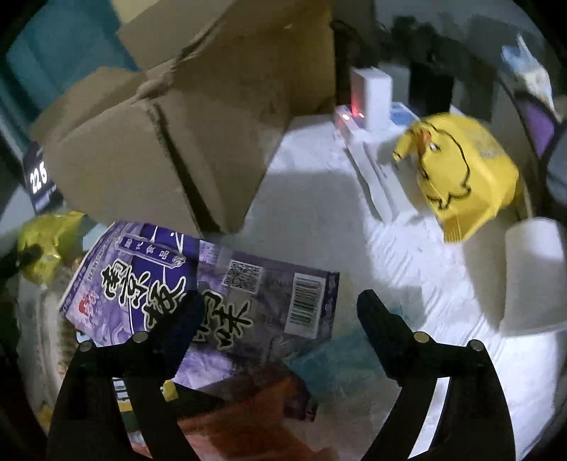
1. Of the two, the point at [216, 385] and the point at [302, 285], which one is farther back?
Comparing the point at [302, 285] and the point at [216, 385], the more distant object is the point at [302, 285].
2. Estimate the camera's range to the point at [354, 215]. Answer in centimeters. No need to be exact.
As far as I can tell, the point at [354, 215] is 16 cm from the camera.
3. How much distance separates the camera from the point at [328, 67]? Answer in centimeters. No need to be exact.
The estimated depth of the point at [328, 67] from the camera is 22 cm.
